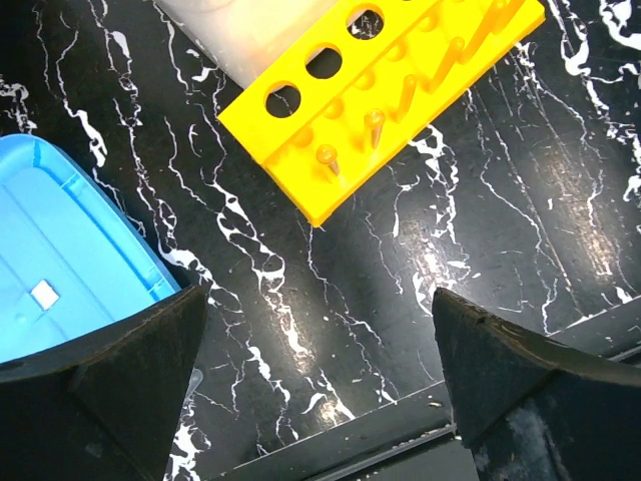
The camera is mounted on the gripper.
measured depth of the point at [456, 124] (cm): 30
distance from the point at [287, 261] to the point at [113, 253] (cm): 14
the point at [181, 84] / the point at [520, 81] distance (cm): 27
range to the point at [33, 444] (cm): 6
the point at [181, 84] depth (cm): 32
the point at [113, 253] observed depth (cm): 31
depth reading for the point at [520, 81] (cm): 30
the point at [287, 261] z distance from camera (cm): 31
